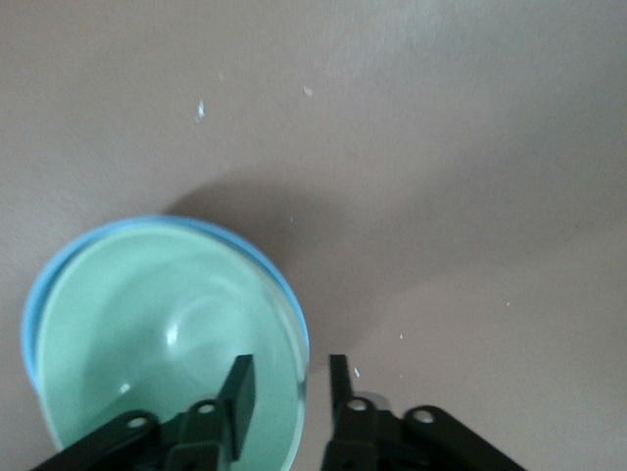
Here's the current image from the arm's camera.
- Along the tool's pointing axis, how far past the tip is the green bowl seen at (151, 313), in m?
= 0.044
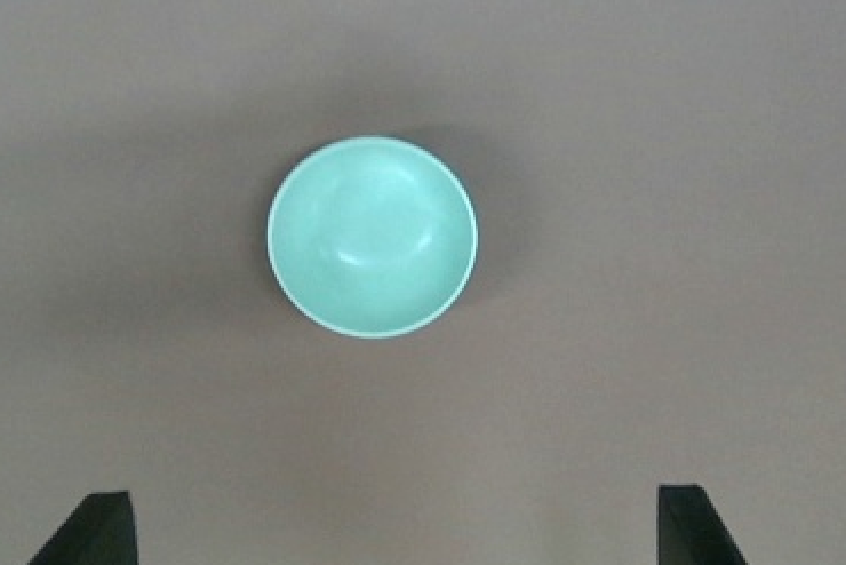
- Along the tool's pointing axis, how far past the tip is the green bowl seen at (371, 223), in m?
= 0.446
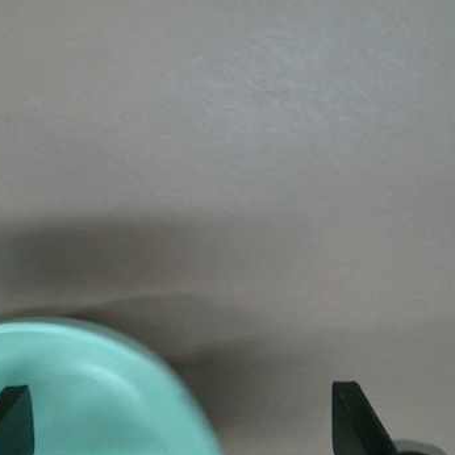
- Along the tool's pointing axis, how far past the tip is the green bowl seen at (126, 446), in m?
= 0.034
